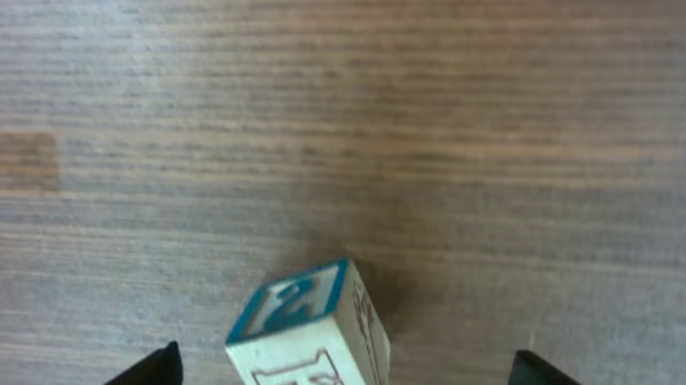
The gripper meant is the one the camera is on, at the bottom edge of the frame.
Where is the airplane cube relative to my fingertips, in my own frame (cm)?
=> left: 0.8 / up: 0.3 / forward: 0.5
